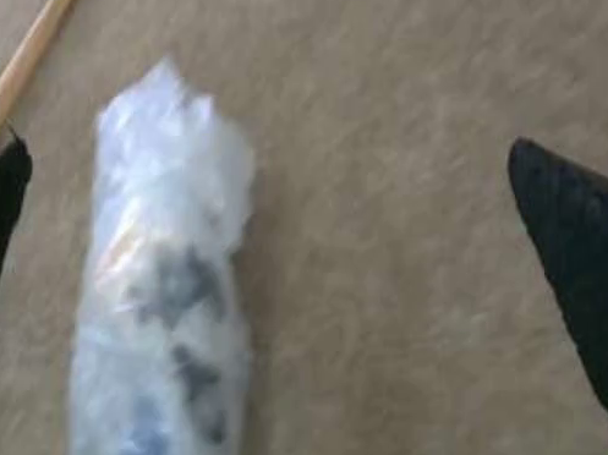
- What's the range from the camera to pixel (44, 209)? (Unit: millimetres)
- 320 mm.
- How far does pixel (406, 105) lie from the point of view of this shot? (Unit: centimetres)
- 28.1 cm.
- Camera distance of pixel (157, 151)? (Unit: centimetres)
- 22.7 cm.
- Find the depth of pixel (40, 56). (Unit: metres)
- 0.379 m.
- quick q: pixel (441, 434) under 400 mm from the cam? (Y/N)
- Y.
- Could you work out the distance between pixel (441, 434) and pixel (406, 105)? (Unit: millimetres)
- 115 mm.
